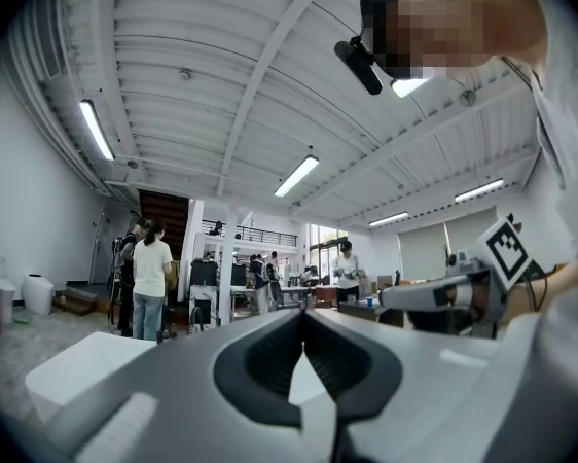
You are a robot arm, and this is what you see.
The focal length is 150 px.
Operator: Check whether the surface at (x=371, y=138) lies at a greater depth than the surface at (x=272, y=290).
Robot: No.
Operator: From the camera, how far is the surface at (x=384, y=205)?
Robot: Around 3.57 meters.
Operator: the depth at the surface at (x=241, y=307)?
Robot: Around 3.23 meters.
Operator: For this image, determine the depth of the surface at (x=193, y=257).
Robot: Around 3.88 meters.
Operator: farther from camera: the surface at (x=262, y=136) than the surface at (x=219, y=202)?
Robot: No.
